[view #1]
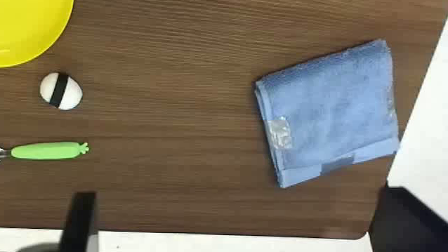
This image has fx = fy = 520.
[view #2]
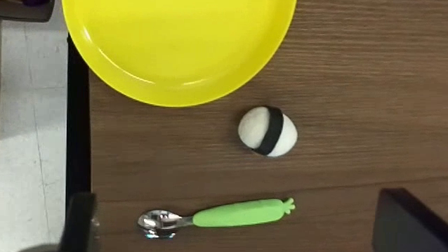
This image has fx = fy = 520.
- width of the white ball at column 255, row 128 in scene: 50 millimeters
